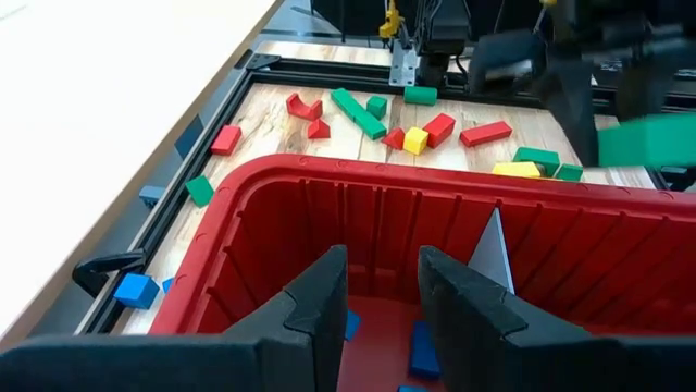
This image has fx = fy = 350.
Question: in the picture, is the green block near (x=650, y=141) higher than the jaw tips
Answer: Yes.

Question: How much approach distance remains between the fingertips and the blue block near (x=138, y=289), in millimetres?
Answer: 244 mm.

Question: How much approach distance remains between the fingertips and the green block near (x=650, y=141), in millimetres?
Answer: 119 mm.

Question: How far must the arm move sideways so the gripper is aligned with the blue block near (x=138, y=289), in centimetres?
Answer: Left 25.5 cm.

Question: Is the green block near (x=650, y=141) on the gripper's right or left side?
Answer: Right.

